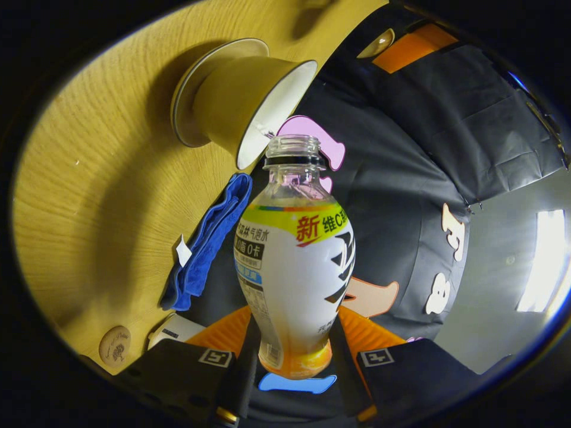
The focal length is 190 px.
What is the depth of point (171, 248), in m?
0.28
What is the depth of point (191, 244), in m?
0.36
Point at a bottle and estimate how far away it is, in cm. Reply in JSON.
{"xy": [295, 238], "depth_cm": 7.6}
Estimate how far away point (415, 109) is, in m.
0.70
